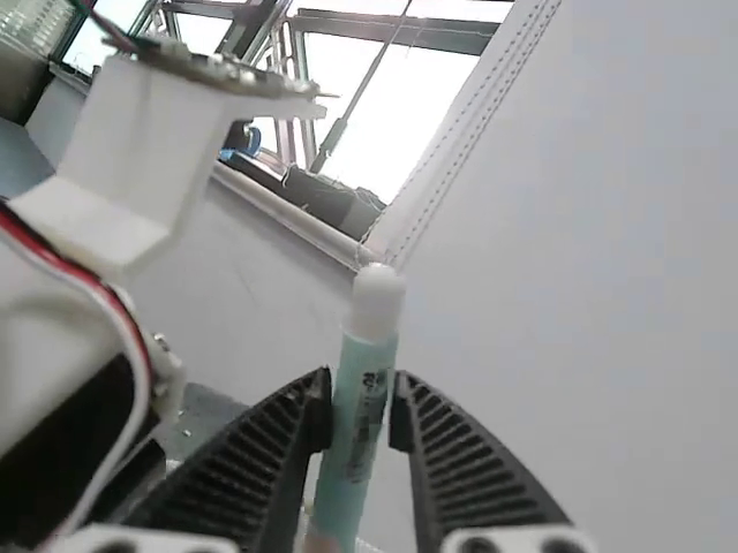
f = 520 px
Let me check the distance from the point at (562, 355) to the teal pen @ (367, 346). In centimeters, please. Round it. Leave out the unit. 36
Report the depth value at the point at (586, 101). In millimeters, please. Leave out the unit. 509
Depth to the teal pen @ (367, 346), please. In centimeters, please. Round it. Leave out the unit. 12
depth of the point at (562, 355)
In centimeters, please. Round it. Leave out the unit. 44
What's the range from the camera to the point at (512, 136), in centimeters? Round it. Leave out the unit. 54
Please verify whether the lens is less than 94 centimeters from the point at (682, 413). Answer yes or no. Yes.
